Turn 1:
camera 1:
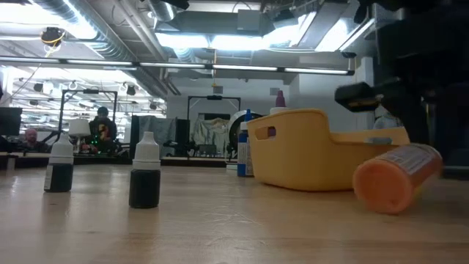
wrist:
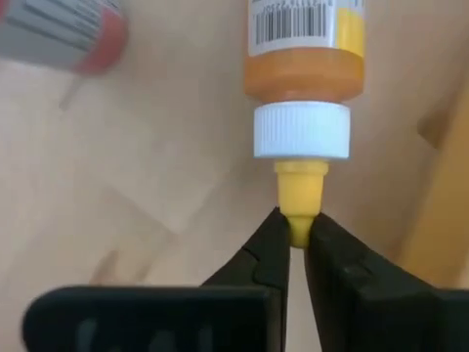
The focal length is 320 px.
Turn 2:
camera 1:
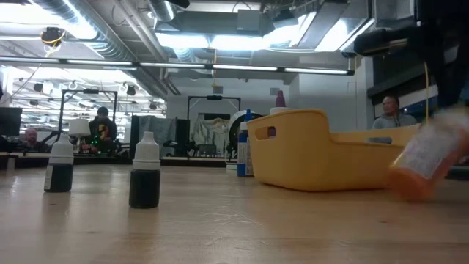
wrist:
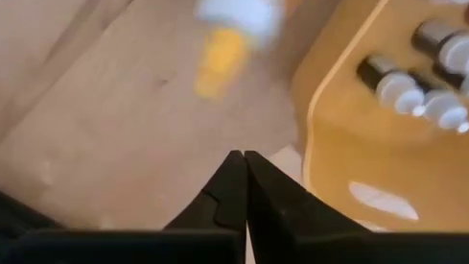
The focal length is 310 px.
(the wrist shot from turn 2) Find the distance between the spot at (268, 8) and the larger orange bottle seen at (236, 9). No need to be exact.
11 mm

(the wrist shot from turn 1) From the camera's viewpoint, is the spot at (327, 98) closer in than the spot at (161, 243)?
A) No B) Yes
B)

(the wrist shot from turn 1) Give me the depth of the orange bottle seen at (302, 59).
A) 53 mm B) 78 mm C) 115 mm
B)

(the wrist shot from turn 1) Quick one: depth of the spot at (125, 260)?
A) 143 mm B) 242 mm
A)

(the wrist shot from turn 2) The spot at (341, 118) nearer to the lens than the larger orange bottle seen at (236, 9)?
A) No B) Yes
A)

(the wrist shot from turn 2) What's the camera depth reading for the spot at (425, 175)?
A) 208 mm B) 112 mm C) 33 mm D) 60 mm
A)

